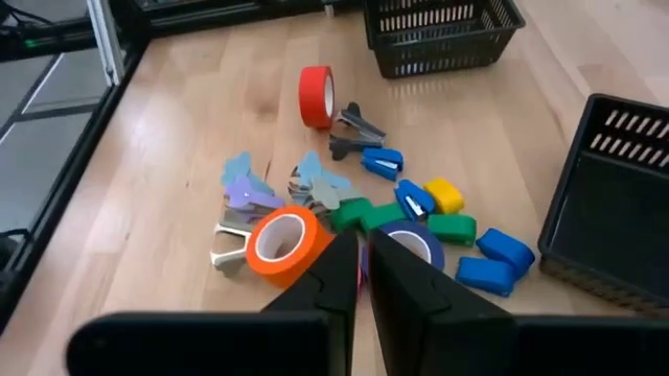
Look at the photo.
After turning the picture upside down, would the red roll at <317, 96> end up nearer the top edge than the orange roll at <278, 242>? No.
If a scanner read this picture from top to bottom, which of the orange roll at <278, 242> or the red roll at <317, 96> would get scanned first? The red roll.
